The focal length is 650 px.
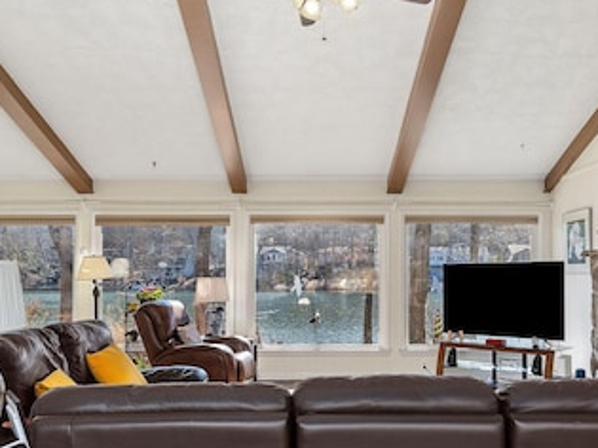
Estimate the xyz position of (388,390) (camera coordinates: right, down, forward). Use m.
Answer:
(0.25, 0.47, 1.82)

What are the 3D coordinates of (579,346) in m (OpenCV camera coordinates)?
(2.83, 1.23, 6.39)

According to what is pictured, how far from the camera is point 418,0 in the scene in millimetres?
3466

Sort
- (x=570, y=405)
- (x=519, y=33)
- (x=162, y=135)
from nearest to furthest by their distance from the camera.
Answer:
1. (x=570, y=405)
2. (x=519, y=33)
3. (x=162, y=135)

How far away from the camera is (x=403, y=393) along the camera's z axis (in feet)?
5.91

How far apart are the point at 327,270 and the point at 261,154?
5.27ft

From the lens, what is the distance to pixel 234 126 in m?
6.38

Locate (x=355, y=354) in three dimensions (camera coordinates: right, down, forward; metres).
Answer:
(0.66, 1.50, 7.40)

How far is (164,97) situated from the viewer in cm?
602

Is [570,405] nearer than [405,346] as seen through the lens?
Yes

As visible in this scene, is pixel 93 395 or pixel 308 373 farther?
pixel 308 373

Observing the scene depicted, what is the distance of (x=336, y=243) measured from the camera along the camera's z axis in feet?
25.1

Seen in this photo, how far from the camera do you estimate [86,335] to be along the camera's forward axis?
4185 mm

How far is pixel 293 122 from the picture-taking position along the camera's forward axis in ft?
20.9

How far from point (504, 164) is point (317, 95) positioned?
7.82 ft

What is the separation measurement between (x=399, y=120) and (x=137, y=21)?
2.51 m

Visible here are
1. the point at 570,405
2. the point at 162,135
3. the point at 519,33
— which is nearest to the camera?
the point at 570,405

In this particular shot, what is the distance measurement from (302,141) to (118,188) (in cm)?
231

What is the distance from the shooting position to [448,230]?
7.54m

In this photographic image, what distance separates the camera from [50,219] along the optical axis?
7.62 metres

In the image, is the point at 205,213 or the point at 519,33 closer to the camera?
the point at 519,33

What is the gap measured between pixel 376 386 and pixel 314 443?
0.79 feet

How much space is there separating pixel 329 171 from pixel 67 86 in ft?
9.21
